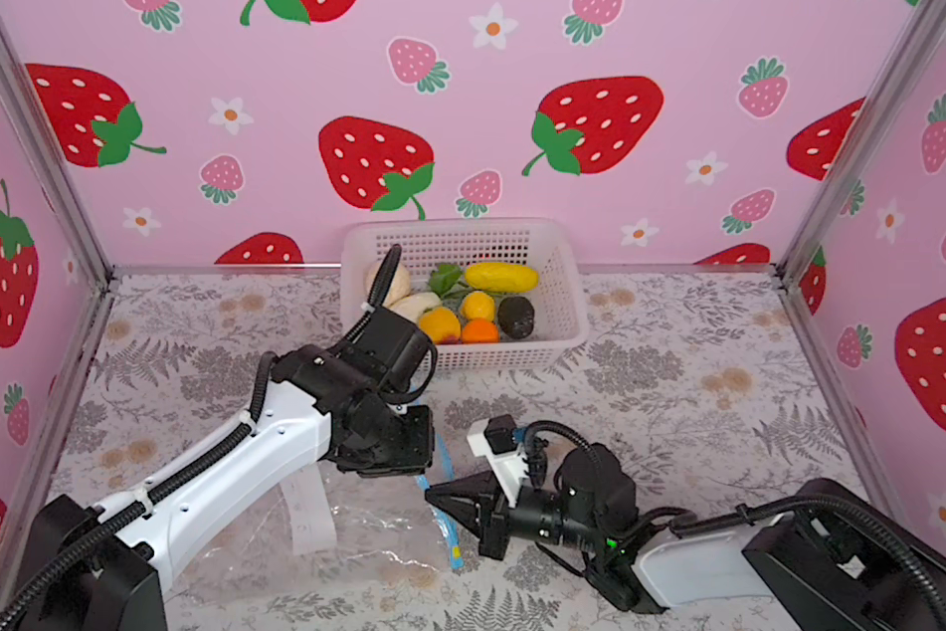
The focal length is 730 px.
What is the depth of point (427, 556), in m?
0.840
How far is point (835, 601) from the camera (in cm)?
47.8
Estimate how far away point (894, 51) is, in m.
0.972
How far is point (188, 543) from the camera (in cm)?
48.7
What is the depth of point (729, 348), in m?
1.139
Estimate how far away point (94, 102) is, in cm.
102.7
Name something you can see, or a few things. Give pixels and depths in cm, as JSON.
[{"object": "yellow toy lemon", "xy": [477, 307], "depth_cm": 113.3}, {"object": "orange toy tangerine", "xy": [477, 329], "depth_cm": 111.0}, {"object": "yellow toy banana", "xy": [492, 277], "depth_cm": 116.8}]
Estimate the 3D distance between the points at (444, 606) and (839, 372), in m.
0.749
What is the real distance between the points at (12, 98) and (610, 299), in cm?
94.0
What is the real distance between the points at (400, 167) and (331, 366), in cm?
60.8
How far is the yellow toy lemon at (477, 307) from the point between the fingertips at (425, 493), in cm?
38.7
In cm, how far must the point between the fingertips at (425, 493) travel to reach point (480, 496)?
7.9
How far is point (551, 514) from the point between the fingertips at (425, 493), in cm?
14.8
